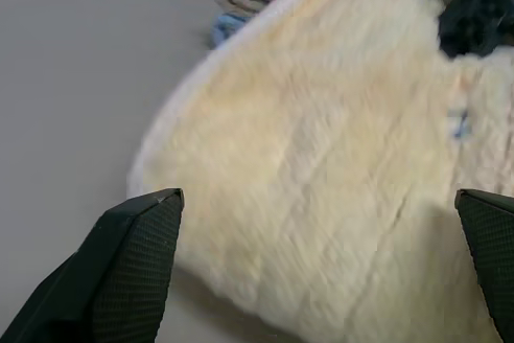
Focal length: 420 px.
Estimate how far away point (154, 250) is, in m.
0.084
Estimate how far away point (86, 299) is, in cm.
6.0
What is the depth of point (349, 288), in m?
0.100
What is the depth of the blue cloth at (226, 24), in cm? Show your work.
True span ≈ 3.2 cm
Opposite edges: (212, 37), (237, 15)
Span in pixels = sqrt((237 - 212)^2 + (37 - 15)^2) = 33 px
Depth = focal length * true span / span in pixels = 420 * 3.2 / 33 = 40.7 cm
